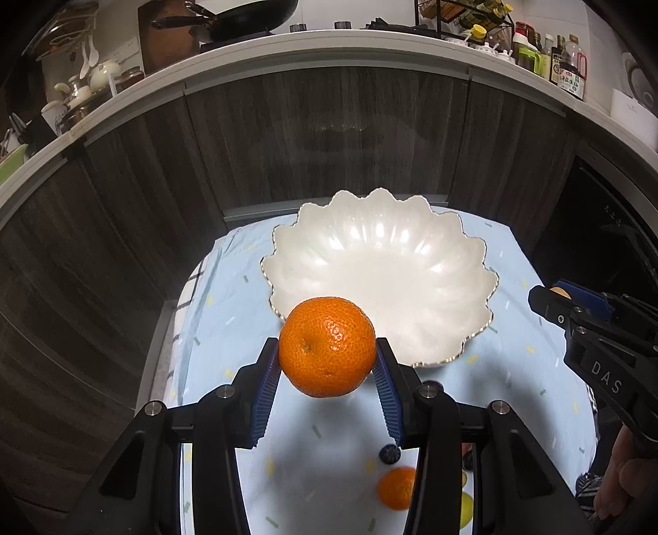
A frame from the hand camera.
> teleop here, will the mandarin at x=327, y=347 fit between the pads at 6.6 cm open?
yes
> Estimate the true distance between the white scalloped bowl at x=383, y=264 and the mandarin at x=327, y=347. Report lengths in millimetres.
280 mm
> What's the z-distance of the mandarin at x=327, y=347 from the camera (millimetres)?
97 mm
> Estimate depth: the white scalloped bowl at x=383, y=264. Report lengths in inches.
14.2 in
